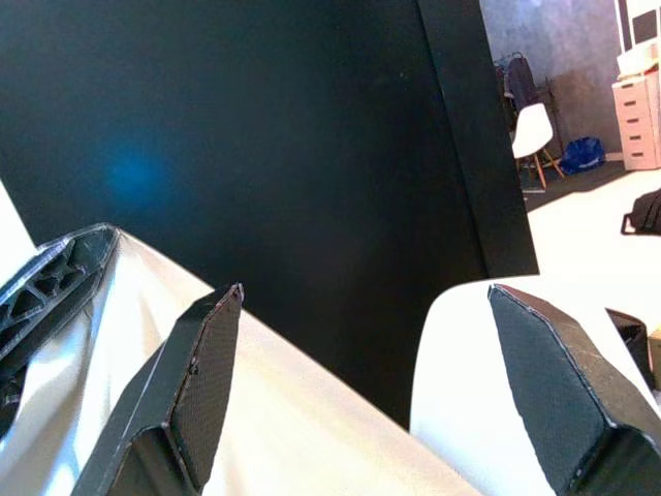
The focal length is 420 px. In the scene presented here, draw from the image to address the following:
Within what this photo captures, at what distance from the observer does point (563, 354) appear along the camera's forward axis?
7.9 centimetres

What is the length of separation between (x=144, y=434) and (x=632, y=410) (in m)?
0.08

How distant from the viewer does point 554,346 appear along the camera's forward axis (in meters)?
0.08

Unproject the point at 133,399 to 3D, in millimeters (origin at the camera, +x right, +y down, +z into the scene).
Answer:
(-34, 27, 74)

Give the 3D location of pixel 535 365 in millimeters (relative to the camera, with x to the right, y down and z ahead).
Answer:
(44, 26, 89)

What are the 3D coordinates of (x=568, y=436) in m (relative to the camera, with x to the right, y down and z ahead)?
(0.043, 0.035, 0.076)

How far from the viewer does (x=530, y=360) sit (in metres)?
0.09

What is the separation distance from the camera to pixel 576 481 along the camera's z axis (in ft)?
0.24

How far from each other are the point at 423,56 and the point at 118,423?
96.8cm

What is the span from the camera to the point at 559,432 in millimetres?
79

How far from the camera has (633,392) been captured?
0.233 ft

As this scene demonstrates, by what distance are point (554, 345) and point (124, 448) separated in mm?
80

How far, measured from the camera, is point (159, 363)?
0.08 metres

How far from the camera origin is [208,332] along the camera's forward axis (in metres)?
0.09

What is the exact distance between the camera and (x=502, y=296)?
0.11 m

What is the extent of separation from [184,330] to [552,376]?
0.07m
